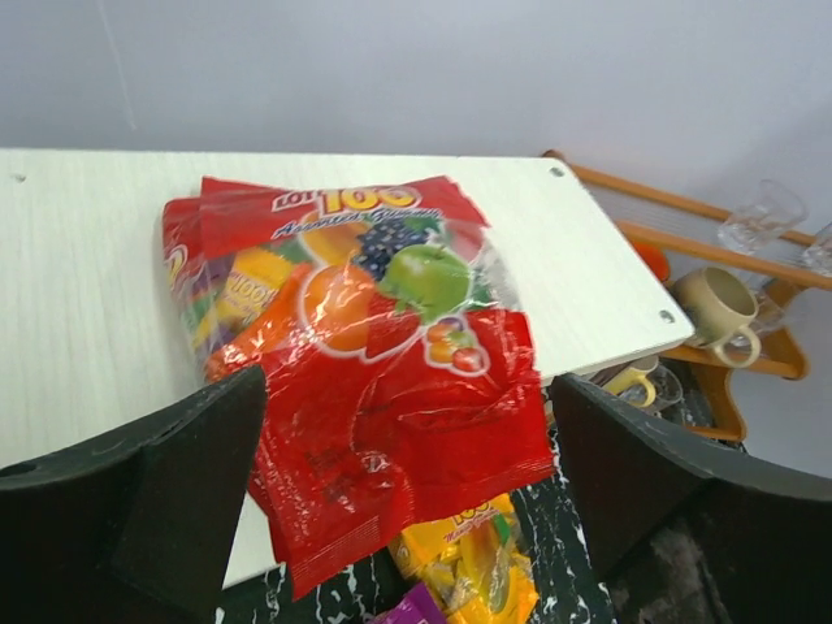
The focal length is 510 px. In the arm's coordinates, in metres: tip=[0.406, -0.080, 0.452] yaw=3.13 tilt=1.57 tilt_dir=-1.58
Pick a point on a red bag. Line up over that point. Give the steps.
Red bag: at (371, 302)
Where the gripper would land: (356, 467)
Gap right in the picture ≈ -0.008 m, ignoring height (the point only appears right of the landing spot because of the viewpoint)
Gap up in the picture ≈ 0.053 m
Picture right, in the arm's axes = (cos(yaw), sin(yaw)) = (cos(3.13), sin(3.13)) = (-1.000, 0.012)
Picture up, in the arm's axes = (-sin(yaw), cos(yaw)) = (-0.012, -1.000)
Move = gap right * picture right + gap up * picture up = -0.008 * (-1.000, 0.012) + 0.053 * (-0.012, -1.000) = (0.007, -0.053) m
Target = tip + move = (0.406, -0.080) + (0.007, -0.053) = (0.413, -0.133) m
Length of the move = sqrt(0.007^2 + (-0.053)^2) = 0.053 m
Already lined up (within 0.02 m)? 0.053 >= 0.02, so no
